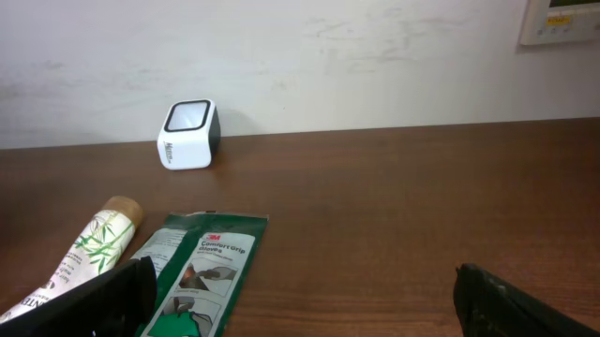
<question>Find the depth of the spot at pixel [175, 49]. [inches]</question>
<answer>22.5 inches</answer>
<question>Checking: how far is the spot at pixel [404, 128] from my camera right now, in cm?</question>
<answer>60.5 centimetres</answer>
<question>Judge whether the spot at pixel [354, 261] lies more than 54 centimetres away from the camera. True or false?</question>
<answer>false</answer>
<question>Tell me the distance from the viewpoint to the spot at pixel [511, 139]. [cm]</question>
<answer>52.8 centimetres</answer>
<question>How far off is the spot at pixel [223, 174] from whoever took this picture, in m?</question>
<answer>0.508 metres</answer>
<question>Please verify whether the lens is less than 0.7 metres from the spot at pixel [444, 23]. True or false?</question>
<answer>true</answer>
